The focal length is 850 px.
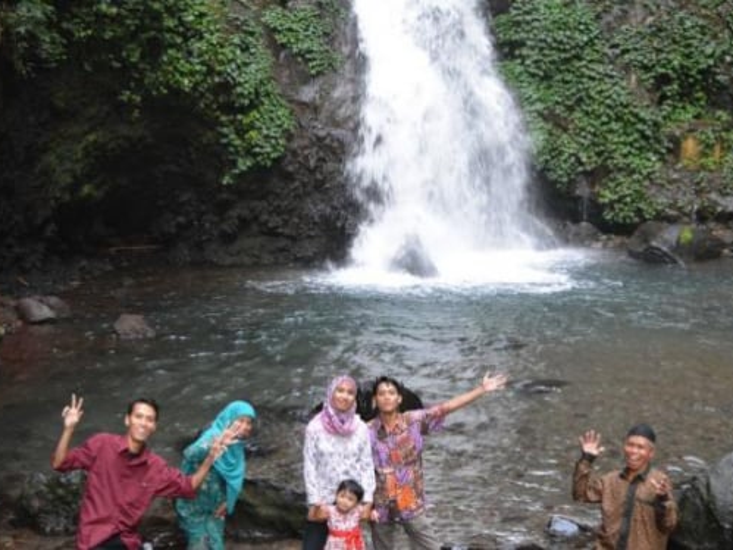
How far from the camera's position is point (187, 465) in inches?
209

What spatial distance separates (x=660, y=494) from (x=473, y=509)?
2532 mm

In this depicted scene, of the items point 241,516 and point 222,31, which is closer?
point 241,516

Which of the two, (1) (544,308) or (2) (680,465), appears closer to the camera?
(2) (680,465)

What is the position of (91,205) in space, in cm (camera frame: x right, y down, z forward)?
(-549, -140, 1723)

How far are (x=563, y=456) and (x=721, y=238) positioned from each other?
41.8 feet

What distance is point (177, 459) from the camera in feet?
26.7

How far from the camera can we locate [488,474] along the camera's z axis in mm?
7649

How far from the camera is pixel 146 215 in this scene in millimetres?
18418

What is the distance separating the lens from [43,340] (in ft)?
40.0

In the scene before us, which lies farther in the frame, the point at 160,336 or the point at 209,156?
the point at 209,156

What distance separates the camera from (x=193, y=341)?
12.1 meters

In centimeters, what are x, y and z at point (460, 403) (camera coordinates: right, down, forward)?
(58, 80, 526)

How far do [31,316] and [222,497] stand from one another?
878cm

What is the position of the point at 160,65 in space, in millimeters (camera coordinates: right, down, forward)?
(-3726, -3797, 15575)

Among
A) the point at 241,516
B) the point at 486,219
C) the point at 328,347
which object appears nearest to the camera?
the point at 241,516

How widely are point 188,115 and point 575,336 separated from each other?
891 cm

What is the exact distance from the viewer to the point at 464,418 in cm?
914

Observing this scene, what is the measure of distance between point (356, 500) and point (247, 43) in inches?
547

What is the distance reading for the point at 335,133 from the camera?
719 inches

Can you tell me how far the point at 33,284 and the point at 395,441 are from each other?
11905 millimetres

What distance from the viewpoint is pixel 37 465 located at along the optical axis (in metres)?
8.03

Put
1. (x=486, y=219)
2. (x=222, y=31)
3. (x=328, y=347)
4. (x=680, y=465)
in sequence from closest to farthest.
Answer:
1. (x=680, y=465)
2. (x=328, y=347)
3. (x=222, y=31)
4. (x=486, y=219)
